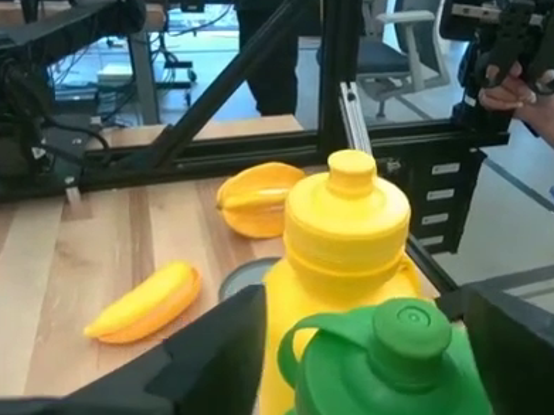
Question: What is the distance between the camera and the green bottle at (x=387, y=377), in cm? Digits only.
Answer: 9.9

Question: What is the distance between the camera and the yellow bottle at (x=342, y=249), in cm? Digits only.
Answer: 15.9

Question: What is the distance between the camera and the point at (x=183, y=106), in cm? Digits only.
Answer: 312.1

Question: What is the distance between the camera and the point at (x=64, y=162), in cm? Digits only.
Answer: 54.2

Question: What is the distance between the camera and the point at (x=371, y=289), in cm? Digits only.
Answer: 17.1

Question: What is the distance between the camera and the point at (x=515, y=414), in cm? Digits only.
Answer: 7.9

